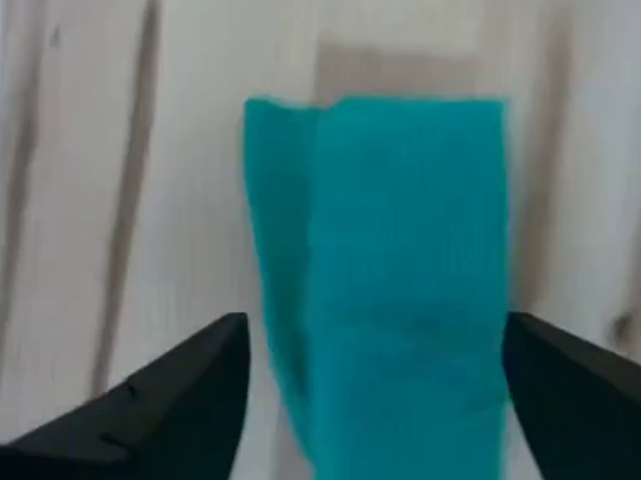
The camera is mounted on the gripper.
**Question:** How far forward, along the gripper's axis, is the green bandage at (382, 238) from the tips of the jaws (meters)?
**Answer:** 0.007

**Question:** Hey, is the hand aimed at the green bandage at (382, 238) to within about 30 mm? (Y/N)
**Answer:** Y

